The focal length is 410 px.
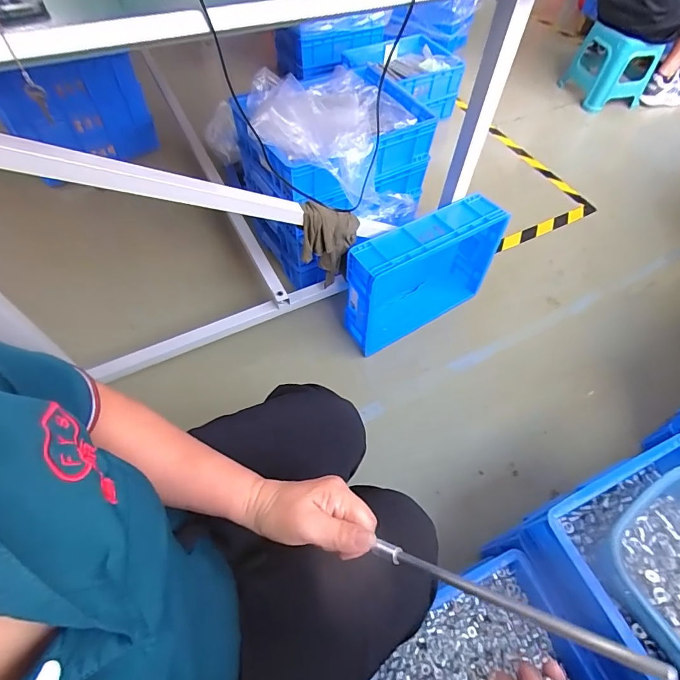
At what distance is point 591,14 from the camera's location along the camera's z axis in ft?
6.756

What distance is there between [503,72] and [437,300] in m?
0.575

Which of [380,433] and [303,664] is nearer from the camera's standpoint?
[303,664]

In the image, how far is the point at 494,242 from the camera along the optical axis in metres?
1.026

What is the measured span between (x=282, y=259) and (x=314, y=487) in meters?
0.894

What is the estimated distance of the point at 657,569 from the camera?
1.846ft

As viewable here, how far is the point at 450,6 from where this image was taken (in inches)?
62.11

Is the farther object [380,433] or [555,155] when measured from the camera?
[555,155]

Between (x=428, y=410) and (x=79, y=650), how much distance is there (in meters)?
0.891

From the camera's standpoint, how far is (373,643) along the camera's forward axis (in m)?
0.425

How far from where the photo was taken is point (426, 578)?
44.9 centimetres

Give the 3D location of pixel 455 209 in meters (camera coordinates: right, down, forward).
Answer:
(0.277, -0.313, 0.956)

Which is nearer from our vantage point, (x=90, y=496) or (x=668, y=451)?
(x=90, y=496)

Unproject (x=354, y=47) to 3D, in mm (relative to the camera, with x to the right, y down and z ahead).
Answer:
(59, -1136, 1547)

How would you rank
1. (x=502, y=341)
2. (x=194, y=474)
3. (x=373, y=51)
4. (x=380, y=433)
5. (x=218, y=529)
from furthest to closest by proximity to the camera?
(x=373, y=51) → (x=502, y=341) → (x=380, y=433) → (x=218, y=529) → (x=194, y=474)

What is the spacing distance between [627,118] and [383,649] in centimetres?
226.8

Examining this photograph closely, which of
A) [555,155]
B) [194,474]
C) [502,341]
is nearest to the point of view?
[194,474]

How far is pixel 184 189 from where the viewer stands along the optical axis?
2.042 ft

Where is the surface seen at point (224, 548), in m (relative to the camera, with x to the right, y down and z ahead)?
(-0.123, 0.224, 0.444)

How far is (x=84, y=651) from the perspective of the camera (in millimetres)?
196

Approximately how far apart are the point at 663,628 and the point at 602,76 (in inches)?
77.54

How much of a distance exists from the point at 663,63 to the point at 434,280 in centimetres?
153.4

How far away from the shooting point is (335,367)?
104.1 cm
